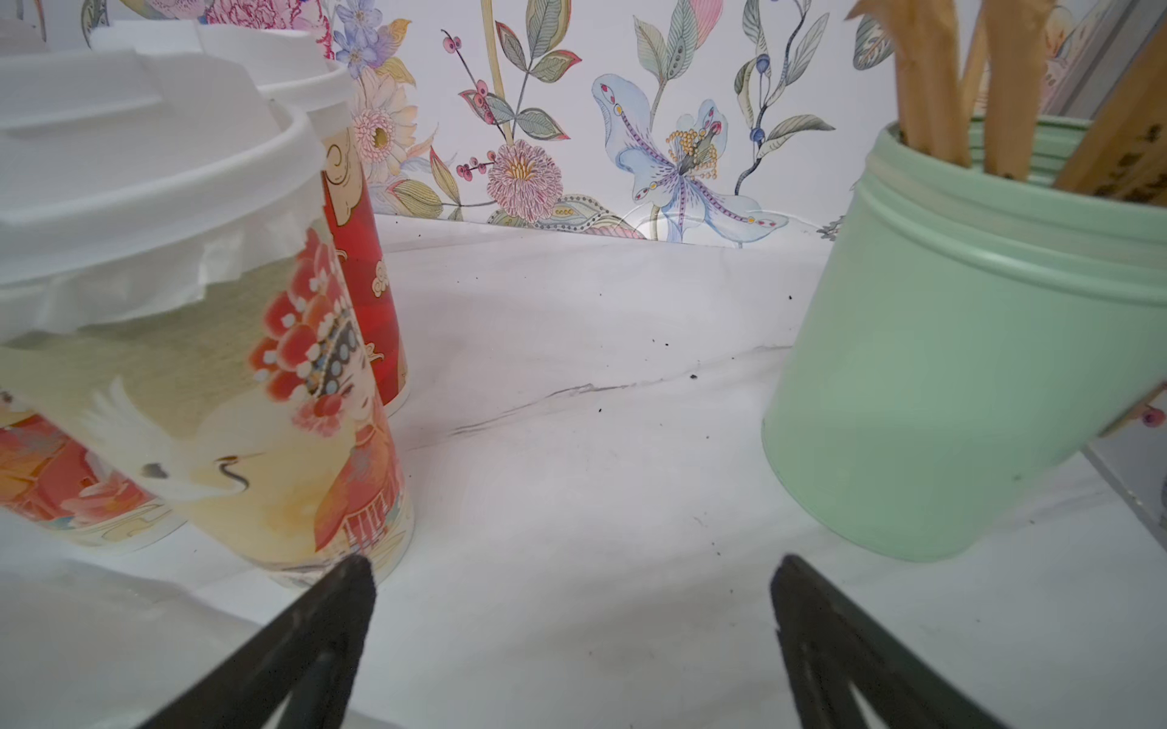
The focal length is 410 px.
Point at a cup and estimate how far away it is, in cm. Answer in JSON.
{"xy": [184, 345], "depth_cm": 8.5}
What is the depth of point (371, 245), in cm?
20.5
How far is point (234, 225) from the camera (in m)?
0.079
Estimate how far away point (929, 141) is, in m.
0.133
